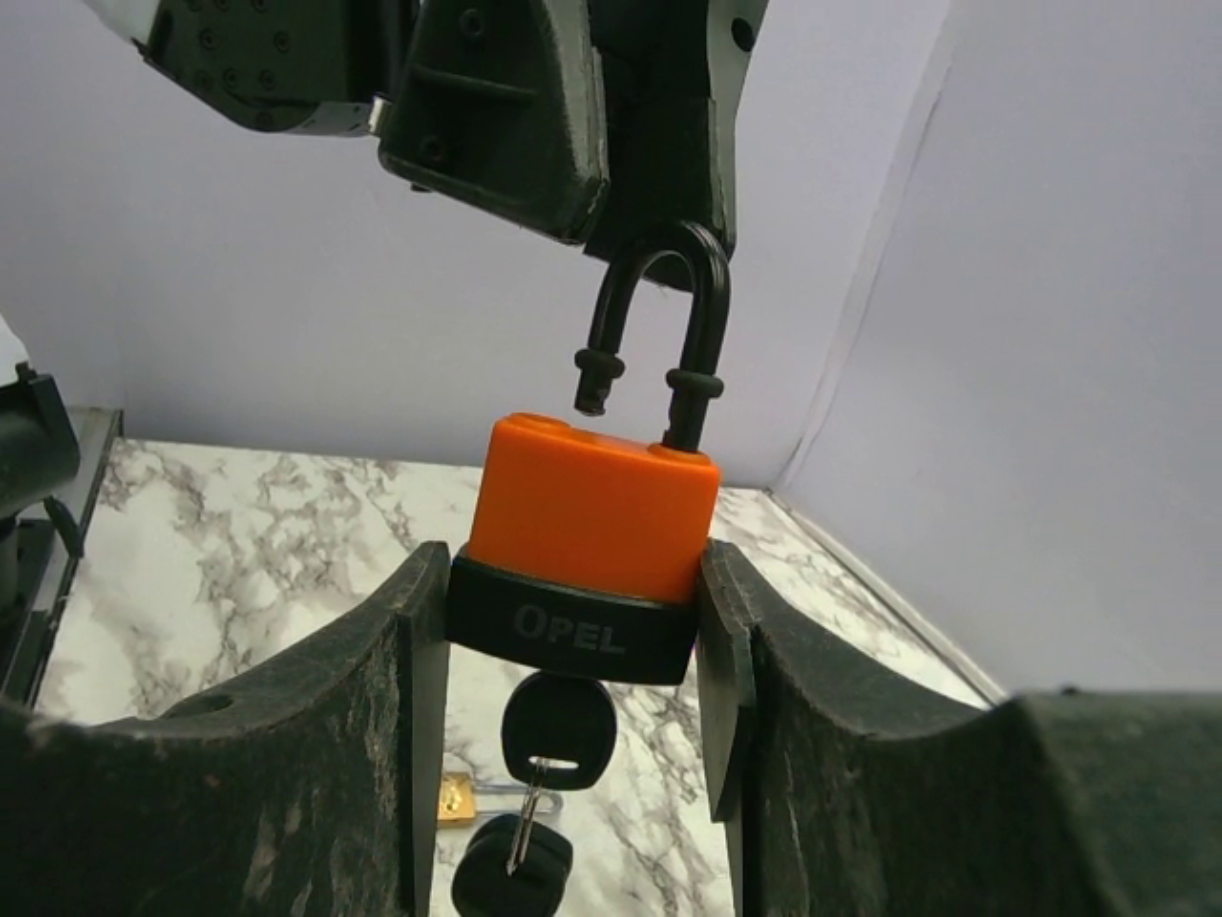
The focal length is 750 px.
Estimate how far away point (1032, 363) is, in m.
0.705
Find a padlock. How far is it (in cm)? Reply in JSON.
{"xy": [575, 572], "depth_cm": 13.1}
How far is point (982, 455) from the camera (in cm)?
74.4
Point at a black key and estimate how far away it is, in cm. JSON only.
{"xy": [558, 721], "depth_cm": 14.0}
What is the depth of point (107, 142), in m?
0.571
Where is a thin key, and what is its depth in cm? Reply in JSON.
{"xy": [520, 849], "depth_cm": 15.0}
